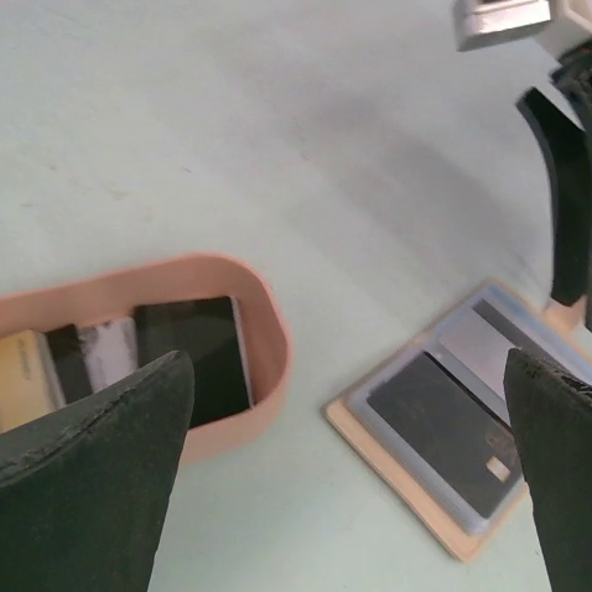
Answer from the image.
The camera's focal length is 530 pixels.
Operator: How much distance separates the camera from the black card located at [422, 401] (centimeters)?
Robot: 29.4 cm
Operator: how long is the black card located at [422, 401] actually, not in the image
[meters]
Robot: 0.084 m
